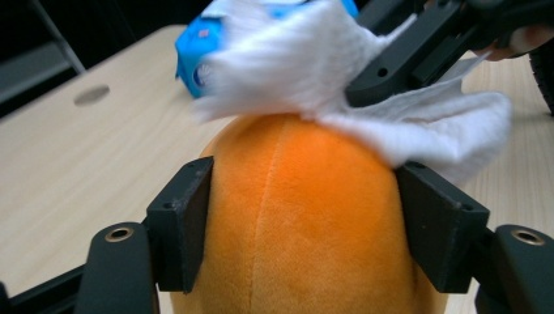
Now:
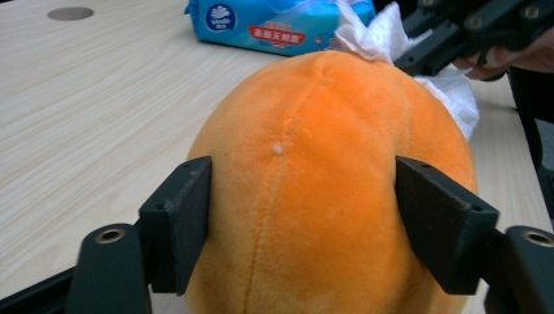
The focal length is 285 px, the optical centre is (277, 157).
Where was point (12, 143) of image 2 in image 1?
[34, 237]
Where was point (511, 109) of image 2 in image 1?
[543, 115]
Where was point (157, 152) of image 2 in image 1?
hidden
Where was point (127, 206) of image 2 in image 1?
hidden
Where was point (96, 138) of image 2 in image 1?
[97, 222]
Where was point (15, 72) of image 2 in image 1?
[44, 164]
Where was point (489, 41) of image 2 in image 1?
moved
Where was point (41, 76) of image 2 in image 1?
[62, 164]
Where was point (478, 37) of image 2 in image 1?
moved
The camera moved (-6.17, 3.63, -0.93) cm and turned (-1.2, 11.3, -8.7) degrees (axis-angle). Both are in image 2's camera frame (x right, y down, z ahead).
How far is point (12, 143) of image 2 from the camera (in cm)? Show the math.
In image 1: (34, 237)
Lens distortion: small
With the camera's turn undone = (34, 237) rotated by (1.2, -11.3, 8.7) degrees = (-95, 197)
Parallax in x = -95 - 12 = -107 px
Pixels from centre = -95 - 277 = -372 px
Depth = (focal length * move right - pixels from centre * move ahead) / parallax = (285 * (-6.17) - (-372) * (-0.93)) / (-107) = (-1758.45 - 345.96) / (-107) = -2104.41 / (-107) = 19.7 cm
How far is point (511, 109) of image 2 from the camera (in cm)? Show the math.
In image 1: (543, 115)
Lens distortion: small
With the camera's turn undone = (543, 115) rotated by (1.2, -11.3, 8.7) degrees = (457, 146)
Parallax in x = 457 - 511 = -54 px
Pixels from centre = 457 - 277 = 180 px
Depth = (focal length * move right - pixels from centre * move ahead) / parallax = (285 * (-6.17) - 180 * (-0.93)) / (-54) = (-1758.45 - (-167.4)) / (-54) = -1591.05 / (-54) = 29.5 cm
